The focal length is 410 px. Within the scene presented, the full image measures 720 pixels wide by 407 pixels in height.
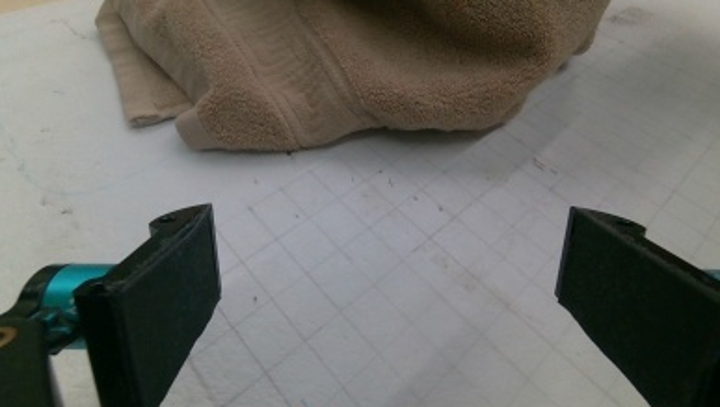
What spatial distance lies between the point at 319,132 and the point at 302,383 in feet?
0.429

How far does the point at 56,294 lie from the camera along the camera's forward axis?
0.071 meters

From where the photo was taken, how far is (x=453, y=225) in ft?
0.691

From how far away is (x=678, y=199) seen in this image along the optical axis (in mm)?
240

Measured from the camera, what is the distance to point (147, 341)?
6.7 cm

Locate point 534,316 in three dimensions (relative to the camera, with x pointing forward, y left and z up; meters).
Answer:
(0.184, -0.079, -0.051)

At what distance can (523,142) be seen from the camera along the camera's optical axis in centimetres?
25.7

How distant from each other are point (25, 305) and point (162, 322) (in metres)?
0.024

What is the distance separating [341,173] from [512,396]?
5.24 inches

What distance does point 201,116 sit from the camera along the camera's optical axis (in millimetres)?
207

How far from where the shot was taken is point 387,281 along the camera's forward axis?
0.186m

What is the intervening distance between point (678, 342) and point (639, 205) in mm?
198

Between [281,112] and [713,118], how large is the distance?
11.96 inches

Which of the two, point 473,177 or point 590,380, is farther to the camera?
point 473,177

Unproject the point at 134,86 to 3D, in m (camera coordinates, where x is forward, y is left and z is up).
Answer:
(0.250, 0.143, 0.074)

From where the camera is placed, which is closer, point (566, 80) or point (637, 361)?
point (637, 361)

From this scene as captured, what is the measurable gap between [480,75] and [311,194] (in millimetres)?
113

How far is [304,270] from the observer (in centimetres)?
18.5

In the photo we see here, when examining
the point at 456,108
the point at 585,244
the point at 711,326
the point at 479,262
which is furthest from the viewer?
the point at 456,108

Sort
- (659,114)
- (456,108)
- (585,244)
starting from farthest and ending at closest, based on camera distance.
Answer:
1. (659,114)
2. (456,108)
3. (585,244)

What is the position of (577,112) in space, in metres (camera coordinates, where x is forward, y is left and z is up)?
(0.282, -0.150, 0.063)

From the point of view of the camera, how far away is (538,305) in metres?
0.187

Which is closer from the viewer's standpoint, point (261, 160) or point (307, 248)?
point (307, 248)
